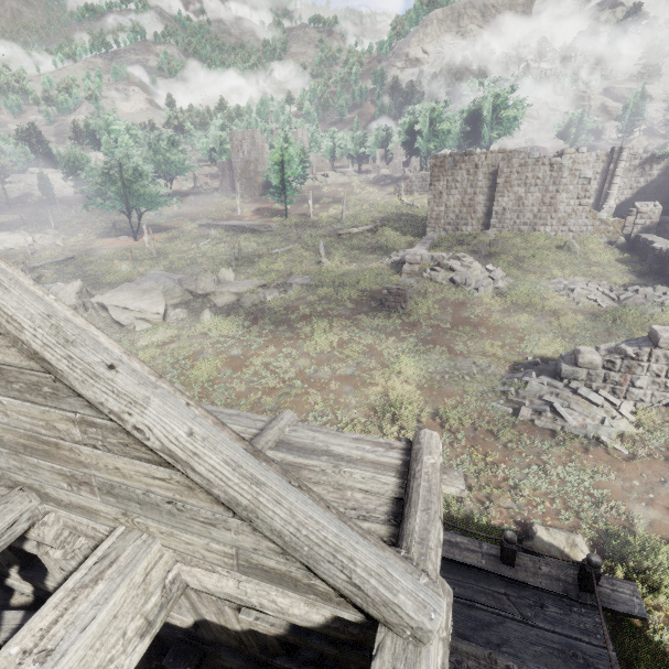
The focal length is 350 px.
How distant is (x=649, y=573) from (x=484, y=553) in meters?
4.17

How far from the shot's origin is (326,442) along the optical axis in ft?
16.6

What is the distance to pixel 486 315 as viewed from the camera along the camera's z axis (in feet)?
56.6

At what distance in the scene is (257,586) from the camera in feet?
10.6

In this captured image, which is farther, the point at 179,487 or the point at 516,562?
the point at 516,562

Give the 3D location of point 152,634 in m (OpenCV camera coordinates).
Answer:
(-1.63, 2.68, 3.15)

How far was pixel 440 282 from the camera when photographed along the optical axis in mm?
19855

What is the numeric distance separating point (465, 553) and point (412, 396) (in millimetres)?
6748

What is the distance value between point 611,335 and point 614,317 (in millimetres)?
1750

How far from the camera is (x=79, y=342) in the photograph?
2.48m

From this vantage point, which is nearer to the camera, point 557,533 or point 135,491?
point 135,491

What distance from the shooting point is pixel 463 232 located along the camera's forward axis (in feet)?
97.6

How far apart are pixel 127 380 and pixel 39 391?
3.76 feet

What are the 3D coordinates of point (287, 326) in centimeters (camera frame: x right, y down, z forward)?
(-226, -38, 1666)

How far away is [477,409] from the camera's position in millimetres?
12161

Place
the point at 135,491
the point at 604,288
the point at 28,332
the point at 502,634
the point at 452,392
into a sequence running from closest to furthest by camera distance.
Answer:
1. the point at 28,332
2. the point at 135,491
3. the point at 502,634
4. the point at 452,392
5. the point at 604,288

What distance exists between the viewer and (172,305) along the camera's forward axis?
22.9 metres

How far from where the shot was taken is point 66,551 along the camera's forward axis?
4.06 meters

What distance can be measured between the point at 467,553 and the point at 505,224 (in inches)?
1087

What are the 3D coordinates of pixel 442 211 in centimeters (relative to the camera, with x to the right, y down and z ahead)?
(894, -1029, 2938)

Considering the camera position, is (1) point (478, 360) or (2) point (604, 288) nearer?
(1) point (478, 360)

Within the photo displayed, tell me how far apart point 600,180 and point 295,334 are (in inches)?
1328

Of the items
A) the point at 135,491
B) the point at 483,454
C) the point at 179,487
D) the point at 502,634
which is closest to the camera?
the point at 179,487
